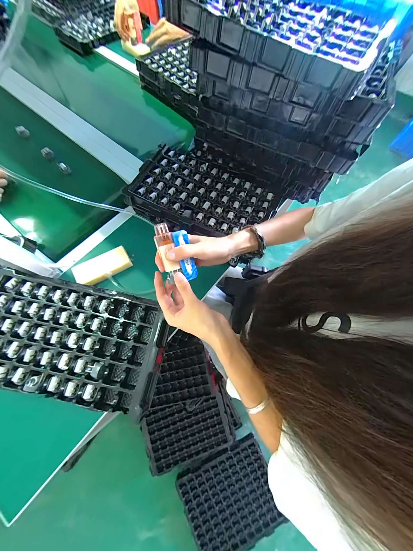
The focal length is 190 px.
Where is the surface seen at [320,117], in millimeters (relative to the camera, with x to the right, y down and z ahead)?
(204, -285, 335)

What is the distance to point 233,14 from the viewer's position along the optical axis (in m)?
0.31

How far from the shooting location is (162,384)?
2.565ft

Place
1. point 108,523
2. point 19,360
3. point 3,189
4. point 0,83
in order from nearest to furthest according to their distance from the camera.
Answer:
point 19,360 < point 3,189 < point 0,83 < point 108,523

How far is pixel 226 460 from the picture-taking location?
0.88 m

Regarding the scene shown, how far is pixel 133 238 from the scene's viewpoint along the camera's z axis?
1.634 feet

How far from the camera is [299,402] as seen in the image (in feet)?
0.86

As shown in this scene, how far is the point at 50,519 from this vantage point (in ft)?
2.82

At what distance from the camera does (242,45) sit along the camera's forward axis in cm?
30.3

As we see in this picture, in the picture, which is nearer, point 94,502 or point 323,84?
point 323,84

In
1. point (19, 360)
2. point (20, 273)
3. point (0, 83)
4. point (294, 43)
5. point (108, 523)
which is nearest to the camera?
point (294, 43)

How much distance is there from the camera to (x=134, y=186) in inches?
18.32

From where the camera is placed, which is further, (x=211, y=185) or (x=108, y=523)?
(x=108, y=523)

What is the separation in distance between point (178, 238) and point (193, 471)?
110.7 cm

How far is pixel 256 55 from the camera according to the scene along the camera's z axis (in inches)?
11.68

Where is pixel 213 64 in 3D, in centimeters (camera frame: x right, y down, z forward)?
(1.2, -36.7, 32.3)

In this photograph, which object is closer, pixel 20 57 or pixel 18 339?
pixel 18 339

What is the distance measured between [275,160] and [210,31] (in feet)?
0.81

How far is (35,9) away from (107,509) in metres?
2.25

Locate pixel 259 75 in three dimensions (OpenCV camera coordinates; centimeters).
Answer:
(9.0, -34.0, 31.6)

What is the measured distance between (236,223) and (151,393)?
40.1 centimetres

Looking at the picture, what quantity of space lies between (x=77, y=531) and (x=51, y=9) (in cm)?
230.1

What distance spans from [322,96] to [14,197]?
757 mm
